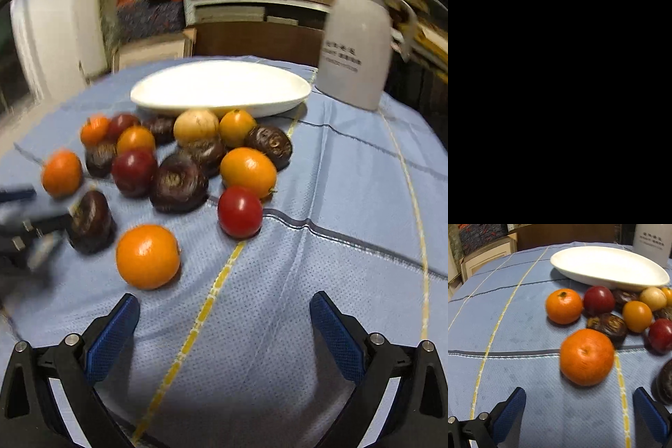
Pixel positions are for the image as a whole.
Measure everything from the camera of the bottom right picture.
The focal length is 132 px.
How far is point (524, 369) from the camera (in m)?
0.13
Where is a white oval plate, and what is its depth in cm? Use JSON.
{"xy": [609, 267], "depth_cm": 25.7}
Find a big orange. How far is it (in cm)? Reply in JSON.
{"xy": [587, 357], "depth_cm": 9.3}
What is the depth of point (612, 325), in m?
0.13
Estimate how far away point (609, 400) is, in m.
0.11
